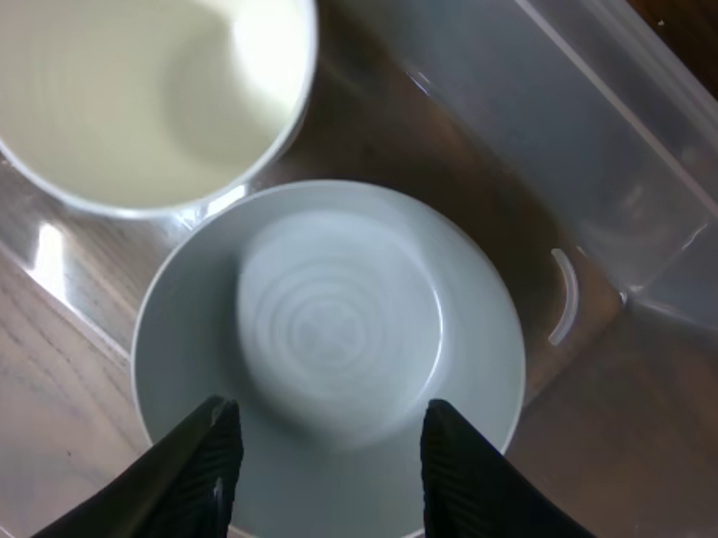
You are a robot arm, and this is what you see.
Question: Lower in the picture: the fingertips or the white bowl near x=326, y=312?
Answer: the fingertips

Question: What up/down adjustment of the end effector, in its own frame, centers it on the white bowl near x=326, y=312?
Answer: down 0.035 m

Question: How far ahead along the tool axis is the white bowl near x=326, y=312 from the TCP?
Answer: 0.104 m

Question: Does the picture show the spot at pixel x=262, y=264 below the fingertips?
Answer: no

